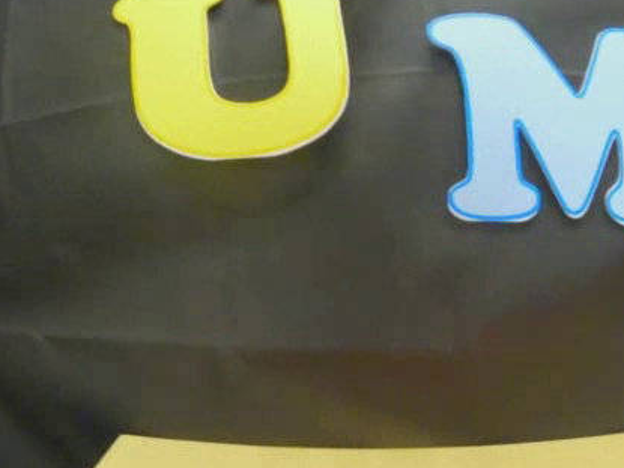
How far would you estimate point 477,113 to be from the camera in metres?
0.643

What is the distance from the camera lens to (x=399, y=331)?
2.192 ft

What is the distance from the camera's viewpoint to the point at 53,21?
2.256ft

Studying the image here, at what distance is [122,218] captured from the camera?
0.686 meters

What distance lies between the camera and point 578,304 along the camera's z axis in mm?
651

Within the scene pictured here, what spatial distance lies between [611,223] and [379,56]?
0.436 metres

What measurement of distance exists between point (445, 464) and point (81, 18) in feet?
3.296

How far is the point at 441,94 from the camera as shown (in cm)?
65.5

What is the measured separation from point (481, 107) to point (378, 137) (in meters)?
0.163

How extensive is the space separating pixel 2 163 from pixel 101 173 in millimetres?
206

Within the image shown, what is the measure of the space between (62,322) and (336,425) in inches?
19.12

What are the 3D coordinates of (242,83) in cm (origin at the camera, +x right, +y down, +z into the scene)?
(-9.3, -25.8, 68.5)

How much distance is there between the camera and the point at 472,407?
67.3cm

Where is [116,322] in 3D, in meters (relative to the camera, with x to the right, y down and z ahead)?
(-0.304, 0.153, 0.693)

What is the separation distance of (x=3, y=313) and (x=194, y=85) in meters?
0.550

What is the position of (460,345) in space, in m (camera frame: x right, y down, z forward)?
(0.223, 0.174, 0.666)

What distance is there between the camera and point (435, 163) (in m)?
0.656

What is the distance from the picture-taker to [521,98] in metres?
0.637
